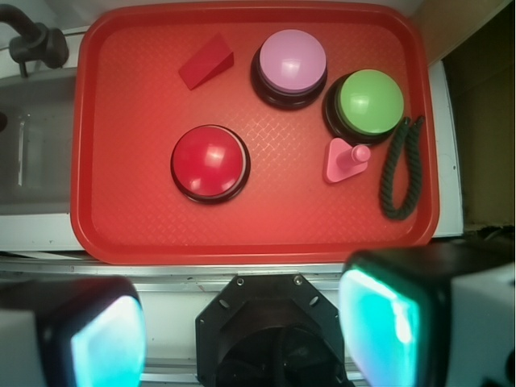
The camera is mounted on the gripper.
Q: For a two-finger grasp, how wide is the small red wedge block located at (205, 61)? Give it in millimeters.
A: Looks like 33 millimeters.
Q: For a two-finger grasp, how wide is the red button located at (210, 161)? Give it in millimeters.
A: Looks like 74 millimeters.
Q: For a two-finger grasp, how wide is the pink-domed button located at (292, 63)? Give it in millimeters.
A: Looks like 70 millimeters.
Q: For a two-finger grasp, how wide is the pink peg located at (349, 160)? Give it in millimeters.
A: Looks like 44 millimeters.
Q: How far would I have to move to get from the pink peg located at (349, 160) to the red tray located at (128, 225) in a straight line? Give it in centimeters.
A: I'd say 24.9 centimeters.
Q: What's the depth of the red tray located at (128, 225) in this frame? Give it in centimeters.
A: Estimated at 29.3 centimeters.
